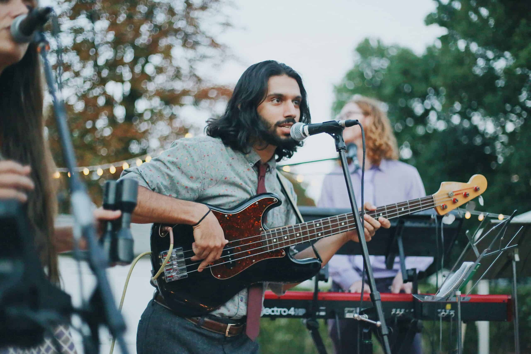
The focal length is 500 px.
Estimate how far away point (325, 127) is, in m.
2.465
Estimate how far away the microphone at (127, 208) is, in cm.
130.5
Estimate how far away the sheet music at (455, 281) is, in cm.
255.9
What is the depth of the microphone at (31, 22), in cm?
127.1
